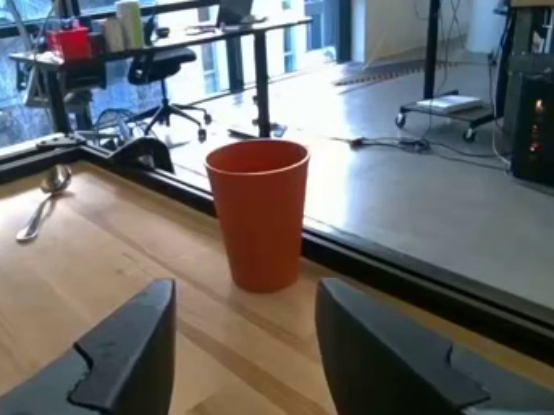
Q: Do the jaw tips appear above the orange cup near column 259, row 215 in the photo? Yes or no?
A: no
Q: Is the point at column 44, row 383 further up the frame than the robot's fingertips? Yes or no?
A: no
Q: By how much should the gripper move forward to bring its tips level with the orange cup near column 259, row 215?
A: 25.6cm
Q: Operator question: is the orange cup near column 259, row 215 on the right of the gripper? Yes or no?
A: yes
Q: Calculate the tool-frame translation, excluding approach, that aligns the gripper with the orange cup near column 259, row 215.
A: right 2.8cm; down 8.1cm
